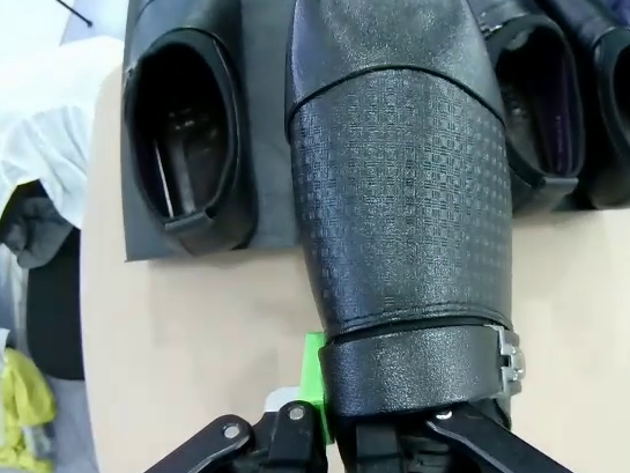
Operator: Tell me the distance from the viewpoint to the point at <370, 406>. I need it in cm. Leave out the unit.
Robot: 9.7
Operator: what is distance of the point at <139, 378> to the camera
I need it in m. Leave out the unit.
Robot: 0.342
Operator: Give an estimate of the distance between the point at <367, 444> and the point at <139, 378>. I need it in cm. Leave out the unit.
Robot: 31.5
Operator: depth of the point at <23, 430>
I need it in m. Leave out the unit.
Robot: 1.017
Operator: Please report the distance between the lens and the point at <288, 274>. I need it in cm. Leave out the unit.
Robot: 36.3
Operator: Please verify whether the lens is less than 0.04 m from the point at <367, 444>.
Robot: No.
